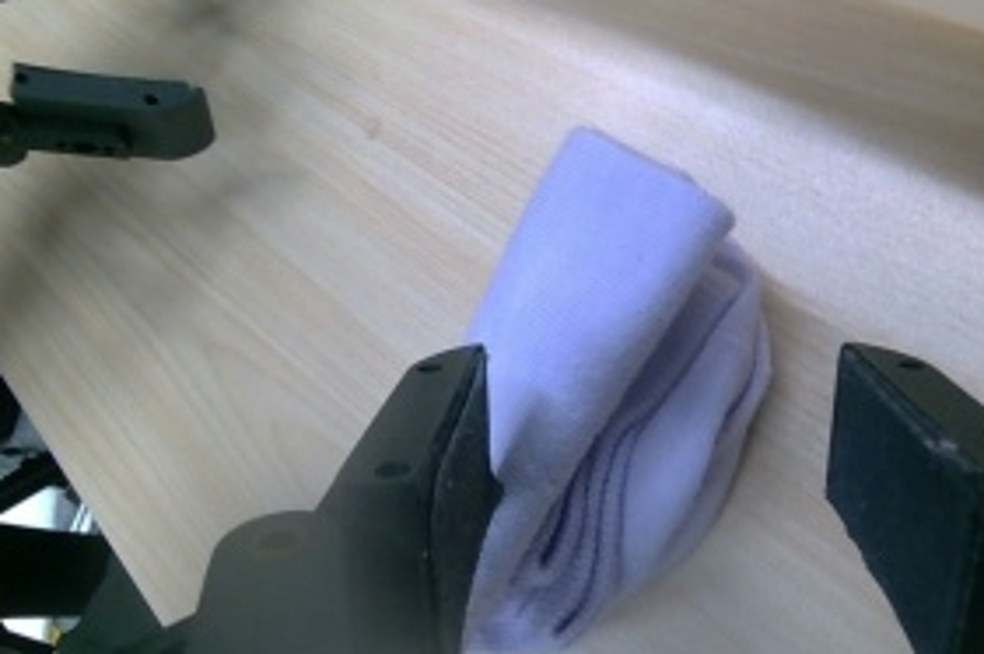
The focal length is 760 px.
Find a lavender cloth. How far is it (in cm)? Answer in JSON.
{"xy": [618, 327], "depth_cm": 11.4}
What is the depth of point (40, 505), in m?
1.345
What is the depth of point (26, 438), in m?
1.449
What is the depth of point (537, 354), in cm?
12.1
